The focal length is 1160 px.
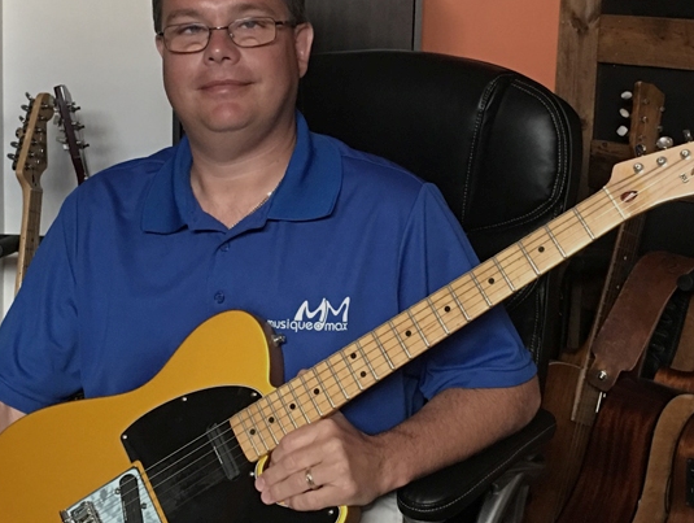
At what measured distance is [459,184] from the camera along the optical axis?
1759 millimetres

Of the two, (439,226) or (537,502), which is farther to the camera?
(537,502)

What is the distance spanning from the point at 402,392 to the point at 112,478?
16.1 inches

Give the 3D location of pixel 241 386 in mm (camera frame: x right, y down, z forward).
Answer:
(-128, 152, 1410)

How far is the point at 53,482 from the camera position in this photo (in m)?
1.52

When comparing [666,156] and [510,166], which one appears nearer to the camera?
[666,156]

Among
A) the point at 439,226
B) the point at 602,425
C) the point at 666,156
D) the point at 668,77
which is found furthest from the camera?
the point at 668,77

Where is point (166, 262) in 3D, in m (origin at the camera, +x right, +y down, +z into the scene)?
(-0.25, 0.00, 1.62)

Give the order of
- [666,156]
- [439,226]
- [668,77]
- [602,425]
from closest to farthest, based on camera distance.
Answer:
[666,156] → [439,226] → [602,425] → [668,77]

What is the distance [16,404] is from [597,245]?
1730mm

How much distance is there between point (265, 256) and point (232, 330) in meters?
0.17

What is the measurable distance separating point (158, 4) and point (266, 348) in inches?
23.5

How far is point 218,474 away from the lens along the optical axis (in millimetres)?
1404

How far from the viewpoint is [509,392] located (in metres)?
1.52

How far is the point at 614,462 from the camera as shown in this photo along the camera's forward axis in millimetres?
2318

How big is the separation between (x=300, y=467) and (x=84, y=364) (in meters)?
0.46

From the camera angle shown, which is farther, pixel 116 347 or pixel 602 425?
pixel 602 425

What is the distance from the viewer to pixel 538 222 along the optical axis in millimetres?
1691

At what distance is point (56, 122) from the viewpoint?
2664 mm

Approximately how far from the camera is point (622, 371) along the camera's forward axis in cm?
244

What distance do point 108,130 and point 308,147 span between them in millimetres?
1395

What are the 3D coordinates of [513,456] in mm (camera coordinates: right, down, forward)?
(202, 236, 1414)

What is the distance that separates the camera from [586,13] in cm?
314
